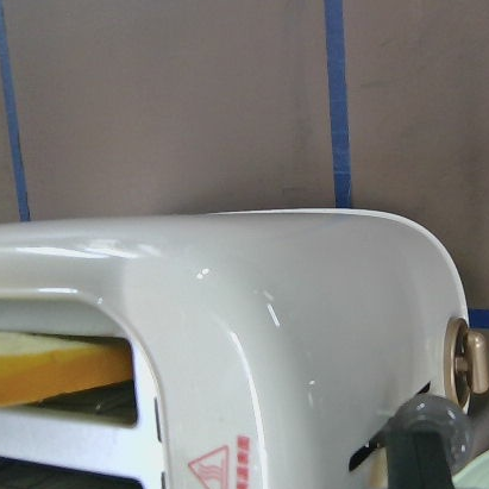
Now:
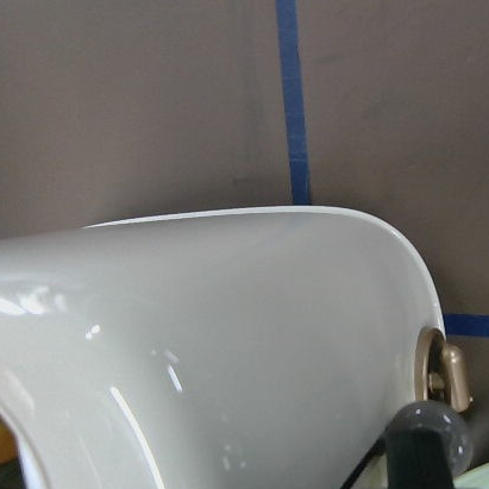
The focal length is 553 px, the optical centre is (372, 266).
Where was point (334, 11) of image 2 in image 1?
[379, 44]
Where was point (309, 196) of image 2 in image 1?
[351, 203]
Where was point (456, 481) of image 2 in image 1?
[481, 457]
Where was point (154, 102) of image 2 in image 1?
[212, 120]
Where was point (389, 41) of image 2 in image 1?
[426, 70]
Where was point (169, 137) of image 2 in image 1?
[225, 151]
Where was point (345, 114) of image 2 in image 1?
[386, 133]
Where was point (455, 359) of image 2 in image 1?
[478, 345]
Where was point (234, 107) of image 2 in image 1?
[286, 125]
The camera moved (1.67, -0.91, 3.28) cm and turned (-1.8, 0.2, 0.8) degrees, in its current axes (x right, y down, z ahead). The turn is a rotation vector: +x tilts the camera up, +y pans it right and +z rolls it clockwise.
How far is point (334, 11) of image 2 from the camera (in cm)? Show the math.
Same point in image 1: (379, 44)
Lens distortion: small
Without the rotation = (379, 44) rotated by (1.8, -0.2, -0.8) degrees = (374, 24)
Shift in x = 374 − 334 = 40 px
Pixels from centre = 374 − 372 = 2 px
Depth = (focal length × move right − pixels from centre × move ahead) / shift = (553 × 1.67 − 2 × 3.28) / 40 = (923.51 − 6.56) / 40 = 916.95 / 40 = 22.9 cm
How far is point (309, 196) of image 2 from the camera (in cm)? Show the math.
Same point in image 1: (351, 203)
Lens distortion: small
Without the rotation = (351, 203) rotated by (1.8, -0.2, -0.8) degrees = (348, 186)
Shift in x = 348 − 309 = 39 px
Pixels from centre = 348 − 372 = -24 px
Depth = (focal length × move right − pixels from centre × move ahead) / shift = (553 × 1.67 − (-24) × 3.28) / 39 = (923.51 − (-78.72)) / 39 = 1002.23 / 39 = 25.7 cm
